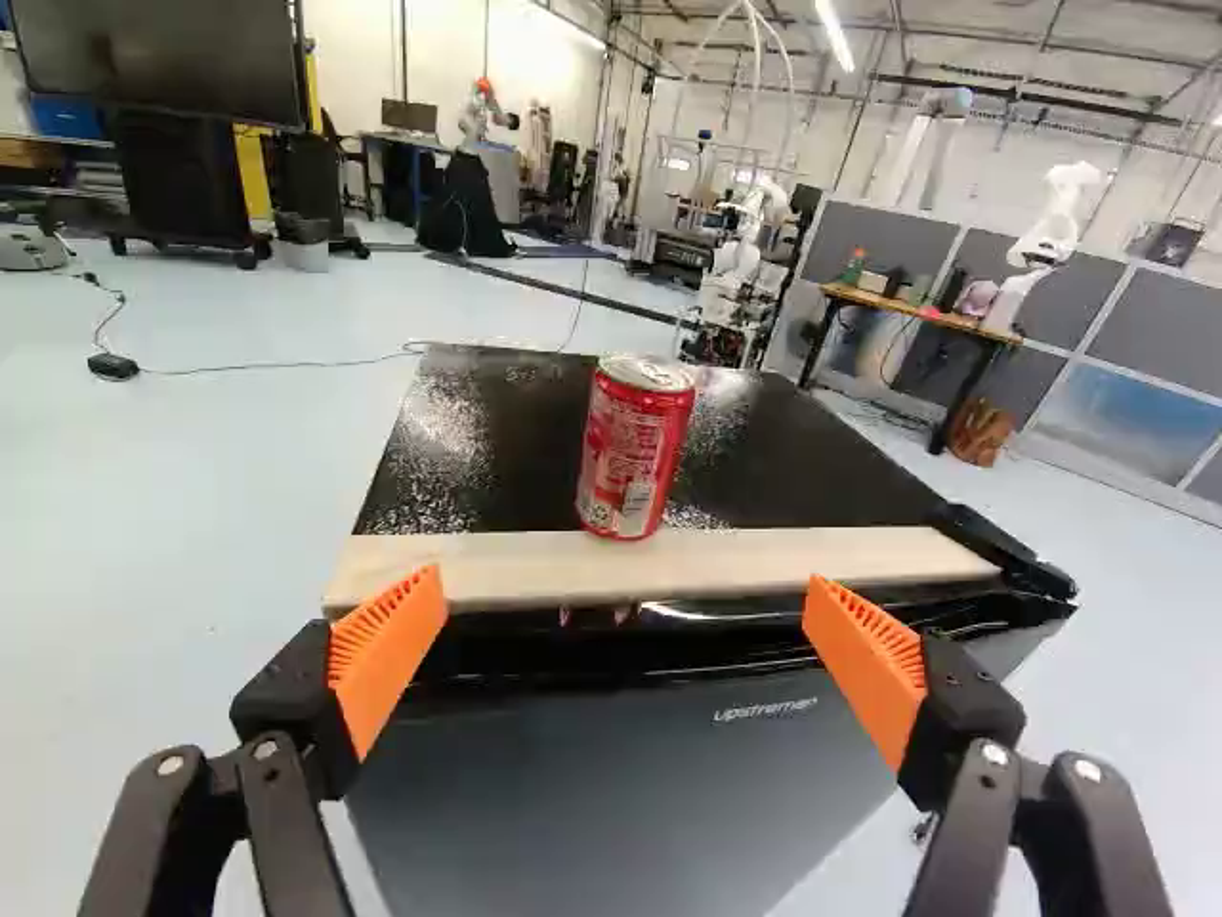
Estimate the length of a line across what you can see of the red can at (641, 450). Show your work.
Physical size ≈ 5.6 cm
Edge pixels: (582, 436), (678, 460)
Size in pixels = sqrt((678 - 582)^2 + (460 - 436)^2) = 99 px
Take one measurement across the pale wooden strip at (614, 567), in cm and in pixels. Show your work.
Physical size ≈ 42.7 cm
Edge pixels: (332, 576), (979, 556)
Size in pixels = sqrt((979 - 332)^2 + (576 - 556)^2) = 647 px
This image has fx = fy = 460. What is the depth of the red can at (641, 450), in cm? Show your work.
Depth = focal length * physical size / size in pixels = 460 * 5.6 / 99 = 26.0 cm
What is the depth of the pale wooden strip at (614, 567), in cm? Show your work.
Depth = focal length * physical size / size in pixels = 460 * 42.7 / 647 = 30.4 cm
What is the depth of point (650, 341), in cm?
359.2
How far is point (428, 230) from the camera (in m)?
4.951
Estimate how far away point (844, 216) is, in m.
2.997
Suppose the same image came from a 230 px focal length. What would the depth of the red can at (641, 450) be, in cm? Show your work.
Depth = focal length * physical size / size in pixels = 230 * 5.6 / 99 = 13.0 cm
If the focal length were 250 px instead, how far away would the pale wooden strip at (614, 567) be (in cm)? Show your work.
Depth = focal length * physical size / size in pixels = 250 * 42.7 / 647 = 16.5 cm
